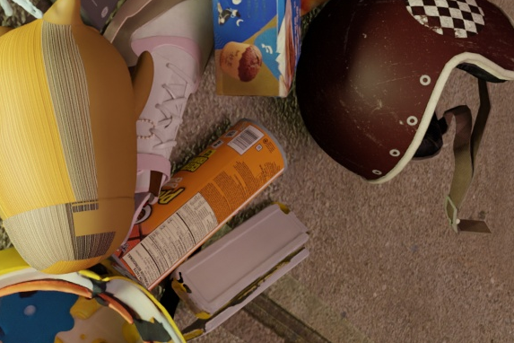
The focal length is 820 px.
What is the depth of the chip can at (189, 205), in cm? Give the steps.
Edges: (121, 269), (271, 134)
Real size across the line of sight ≈ 20.9 cm
Size in the image = √((271 − 121)² + (269 − 134)²) = 202 px
Distance from the camera = focal length × real size / size in the image = 820 × 20.9 / 202 = 84.8 cm
